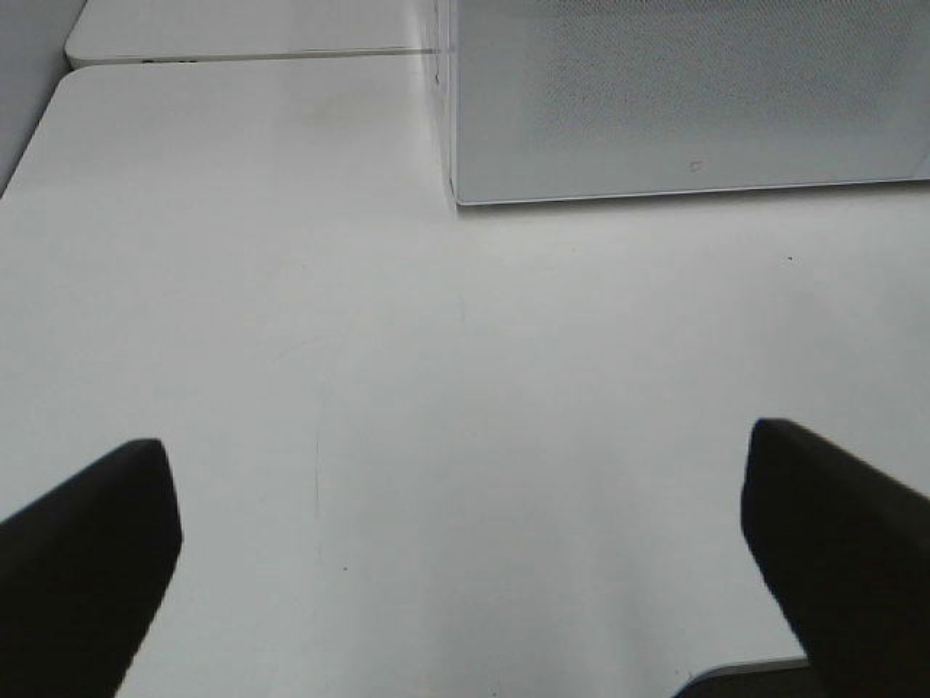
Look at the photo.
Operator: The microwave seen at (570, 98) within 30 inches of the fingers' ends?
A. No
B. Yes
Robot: B
